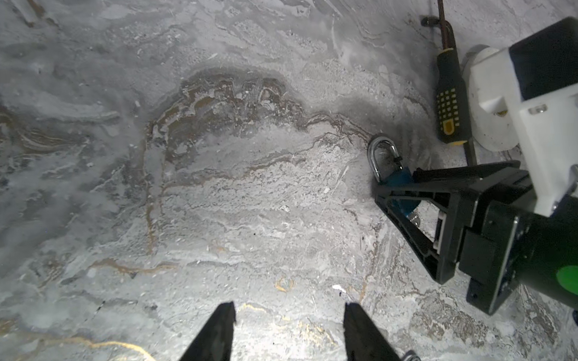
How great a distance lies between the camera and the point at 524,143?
0.473 ft

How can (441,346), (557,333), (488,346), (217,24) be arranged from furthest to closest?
(557,333) > (488,346) > (441,346) > (217,24)

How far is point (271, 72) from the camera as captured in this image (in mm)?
201

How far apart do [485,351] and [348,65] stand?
32.9cm

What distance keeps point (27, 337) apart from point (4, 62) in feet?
0.464

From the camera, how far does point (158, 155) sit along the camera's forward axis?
6.55 inches

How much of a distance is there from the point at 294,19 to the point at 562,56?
0.175 m

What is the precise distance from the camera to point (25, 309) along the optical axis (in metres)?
0.138

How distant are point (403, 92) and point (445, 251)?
0.159 meters

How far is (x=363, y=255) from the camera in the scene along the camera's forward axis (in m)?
0.226

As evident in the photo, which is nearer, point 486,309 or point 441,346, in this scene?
point 486,309

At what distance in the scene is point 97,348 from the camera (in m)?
0.149

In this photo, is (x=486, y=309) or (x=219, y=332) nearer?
(x=219, y=332)

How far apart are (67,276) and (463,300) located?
0.351m

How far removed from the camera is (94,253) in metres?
0.151

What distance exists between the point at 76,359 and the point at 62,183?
0.094 m

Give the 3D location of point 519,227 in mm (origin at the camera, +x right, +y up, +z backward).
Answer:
(129, -24, -139)

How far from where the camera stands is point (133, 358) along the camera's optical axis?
0.510 feet

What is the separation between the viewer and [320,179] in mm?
213

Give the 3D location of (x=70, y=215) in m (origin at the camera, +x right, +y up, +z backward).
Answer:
(-0.127, -0.019, -0.147)

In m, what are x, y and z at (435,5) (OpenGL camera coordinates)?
(0.169, 0.189, -0.285)

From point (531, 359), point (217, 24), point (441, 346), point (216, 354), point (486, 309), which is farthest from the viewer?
point (531, 359)

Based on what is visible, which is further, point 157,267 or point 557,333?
point 557,333
